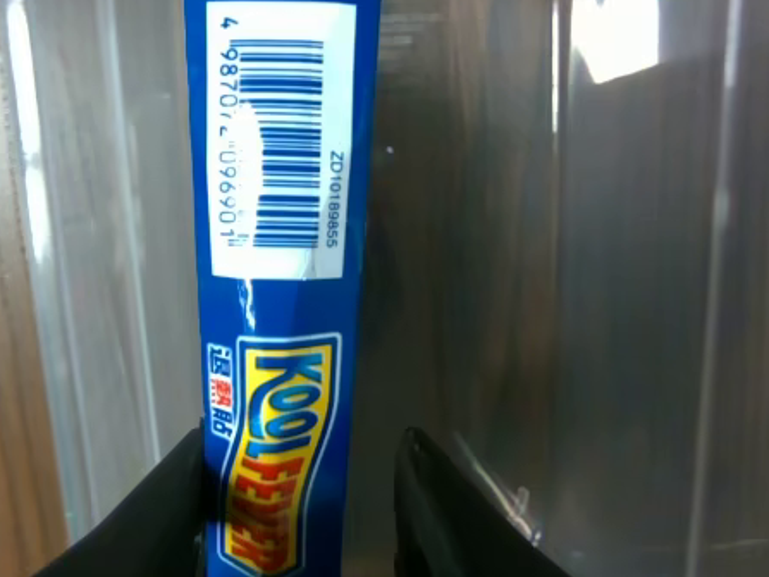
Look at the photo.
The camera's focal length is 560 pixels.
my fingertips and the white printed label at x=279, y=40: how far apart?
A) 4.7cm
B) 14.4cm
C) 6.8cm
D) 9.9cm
C) 6.8cm
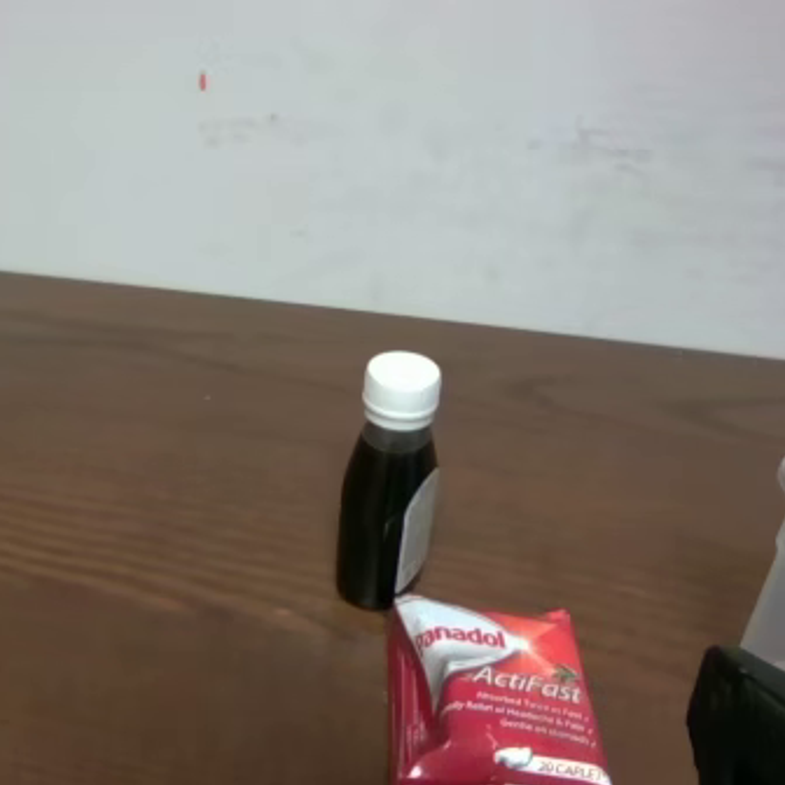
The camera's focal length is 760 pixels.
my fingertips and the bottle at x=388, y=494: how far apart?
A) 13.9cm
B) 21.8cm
B) 21.8cm
